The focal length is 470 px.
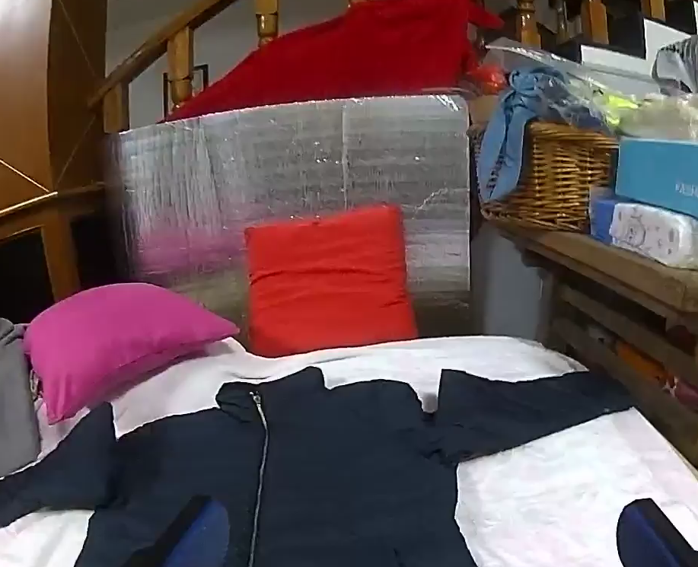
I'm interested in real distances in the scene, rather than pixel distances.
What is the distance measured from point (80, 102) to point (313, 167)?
738 millimetres

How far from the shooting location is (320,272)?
1168mm

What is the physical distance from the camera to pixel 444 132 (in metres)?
1.181

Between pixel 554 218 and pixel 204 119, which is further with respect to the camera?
pixel 204 119

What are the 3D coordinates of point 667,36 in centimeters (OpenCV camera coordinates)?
(102.3, -91.8, 117.2)

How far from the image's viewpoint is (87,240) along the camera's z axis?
1.161 metres

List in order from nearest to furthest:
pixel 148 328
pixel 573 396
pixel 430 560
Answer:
pixel 430 560 < pixel 573 396 < pixel 148 328

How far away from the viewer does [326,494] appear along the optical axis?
523 mm

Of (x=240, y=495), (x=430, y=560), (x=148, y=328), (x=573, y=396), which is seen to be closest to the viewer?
(x=430, y=560)

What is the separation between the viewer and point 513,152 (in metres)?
0.849

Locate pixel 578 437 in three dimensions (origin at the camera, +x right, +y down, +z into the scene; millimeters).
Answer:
(338, 223, 603)

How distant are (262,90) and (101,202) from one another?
55.7cm

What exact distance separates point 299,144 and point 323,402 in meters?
0.753

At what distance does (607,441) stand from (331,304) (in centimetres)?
69.9

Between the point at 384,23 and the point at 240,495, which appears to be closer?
the point at 240,495

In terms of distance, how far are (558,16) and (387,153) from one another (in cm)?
245.6

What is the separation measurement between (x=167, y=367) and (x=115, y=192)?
637 millimetres

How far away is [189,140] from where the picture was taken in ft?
3.887

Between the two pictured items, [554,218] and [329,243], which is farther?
[329,243]

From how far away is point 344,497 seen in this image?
51.3 cm

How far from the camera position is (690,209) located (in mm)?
543

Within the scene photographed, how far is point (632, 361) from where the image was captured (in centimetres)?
101.8

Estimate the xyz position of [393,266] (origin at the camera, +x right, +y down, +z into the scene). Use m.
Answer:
(0.112, -0.042, 1.174)
